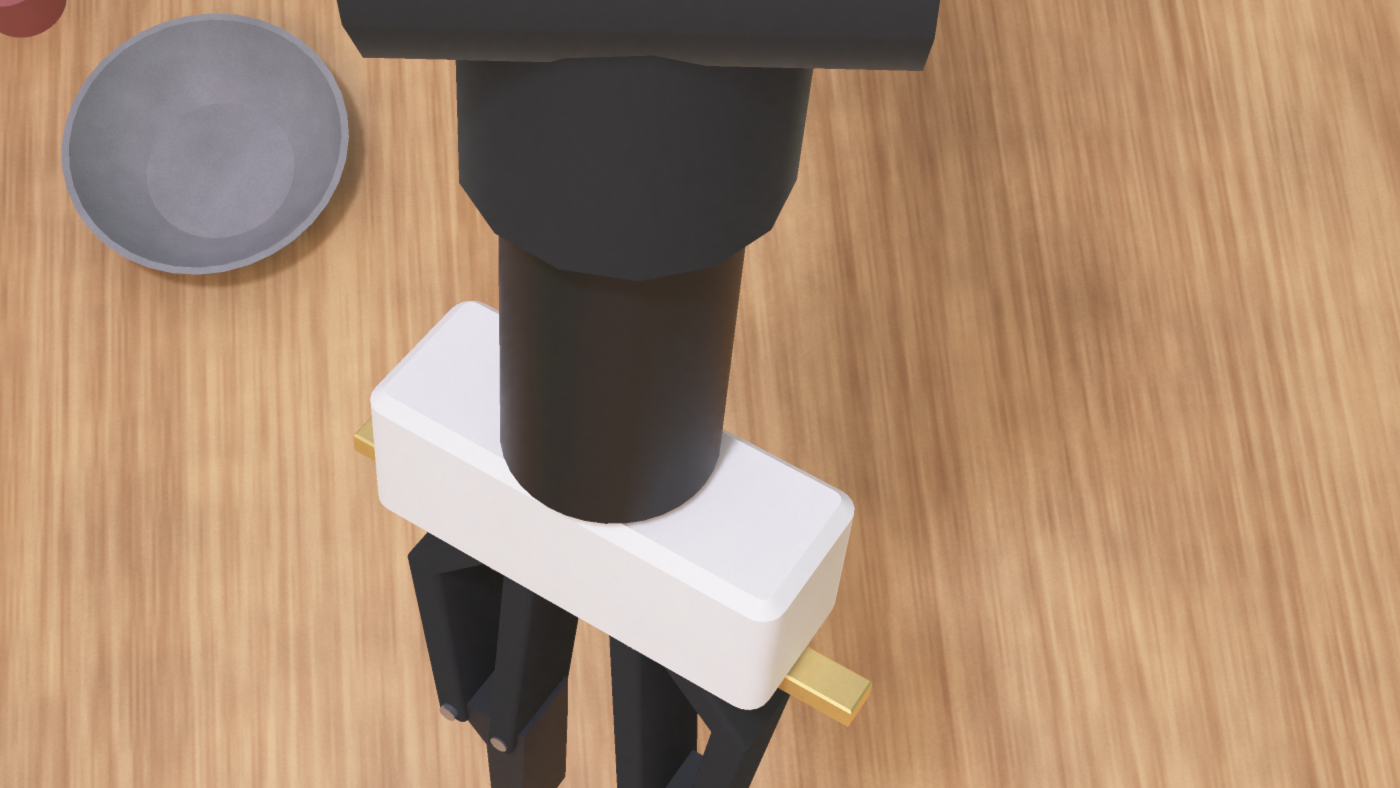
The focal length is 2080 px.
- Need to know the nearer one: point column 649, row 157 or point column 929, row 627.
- point column 649, row 157
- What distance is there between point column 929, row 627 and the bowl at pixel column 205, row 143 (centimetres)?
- about 36.3 centimeters
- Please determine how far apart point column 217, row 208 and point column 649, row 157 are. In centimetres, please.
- about 59.3 centimeters
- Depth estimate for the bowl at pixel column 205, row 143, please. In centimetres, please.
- about 87.7 centimeters
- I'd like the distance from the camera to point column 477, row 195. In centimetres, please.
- about 33.5 centimeters
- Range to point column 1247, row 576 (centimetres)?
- about 82.0 centimeters
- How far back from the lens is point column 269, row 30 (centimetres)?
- about 86.2 centimeters
